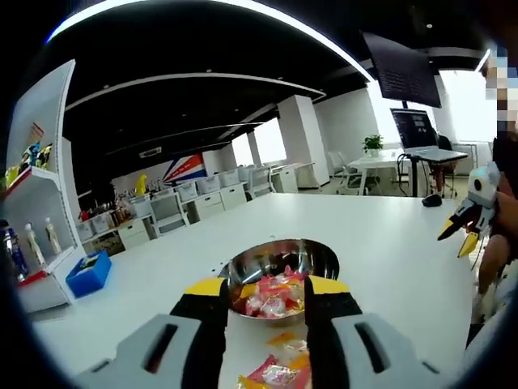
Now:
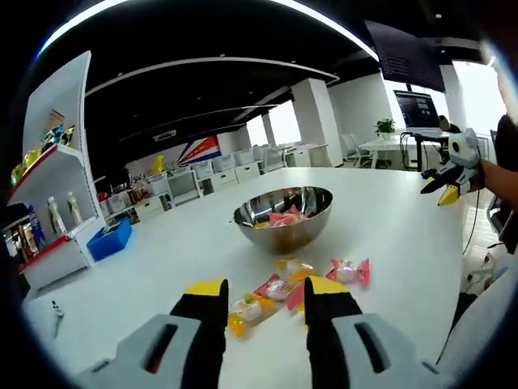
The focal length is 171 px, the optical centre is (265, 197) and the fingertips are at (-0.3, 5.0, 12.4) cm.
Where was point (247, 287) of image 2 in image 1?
[240, 368]
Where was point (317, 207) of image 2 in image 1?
[317, 269]
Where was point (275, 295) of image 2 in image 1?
[273, 383]
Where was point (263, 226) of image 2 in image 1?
[252, 292]
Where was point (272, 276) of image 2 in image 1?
[267, 359]
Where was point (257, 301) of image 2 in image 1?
[253, 385]
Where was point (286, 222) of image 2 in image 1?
[282, 296]
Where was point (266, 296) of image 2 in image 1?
[263, 381]
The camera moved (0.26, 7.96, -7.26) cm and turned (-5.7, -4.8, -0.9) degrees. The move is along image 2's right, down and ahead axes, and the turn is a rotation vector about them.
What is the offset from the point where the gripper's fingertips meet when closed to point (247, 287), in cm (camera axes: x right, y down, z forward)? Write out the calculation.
In image 1: (240, 368)
Lens distortion: too large to triangulate
Depth by eye ≈ 25.5 cm
Right of the camera ≈ -3.0 cm
Down from the camera ≈ 14.9 cm
Offset = (right, down, depth) - fingertips = (-3.0, 14.9, 25.5) - (-0.3, 5.0, 12.4) = (-2.7, 9.9, 13.1) cm
Would the fingertips close on that exact spot? no
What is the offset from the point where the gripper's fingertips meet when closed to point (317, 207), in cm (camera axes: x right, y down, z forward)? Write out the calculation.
In image 1: (317, 269)
Lens distortion: too large to triangulate
Depth by eye ≈ 35.1 cm
Right of the camera ≈ 11.1 cm
Down from the camera ≈ 2.2 cm
Offset = (right, down, depth) - fingertips = (11.1, 2.2, 35.1) - (-0.3, 5.0, 12.4) = (11.4, -2.8, 22.7) cm
Would the fingertips close on that exact spot? no
